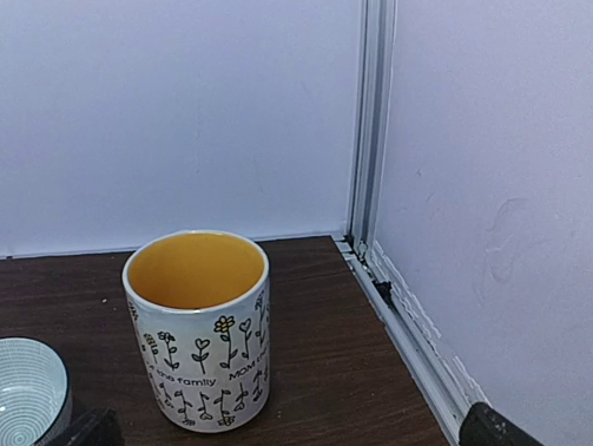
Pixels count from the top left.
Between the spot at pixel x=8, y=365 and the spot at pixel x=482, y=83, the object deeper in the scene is the spot at pixel x=482, y=83.
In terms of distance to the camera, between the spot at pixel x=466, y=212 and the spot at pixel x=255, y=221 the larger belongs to the spot at pixel x=255, y=221.
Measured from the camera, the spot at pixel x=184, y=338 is 7.9 in away.
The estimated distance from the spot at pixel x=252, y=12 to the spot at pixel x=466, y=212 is 12.1 in.
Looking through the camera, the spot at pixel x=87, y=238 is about 18.5 in away.
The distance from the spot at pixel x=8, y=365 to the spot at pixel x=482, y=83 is 16.8 in.
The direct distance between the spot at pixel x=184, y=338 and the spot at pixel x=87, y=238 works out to 13.6 in.
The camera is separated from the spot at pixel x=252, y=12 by 15.8 in.
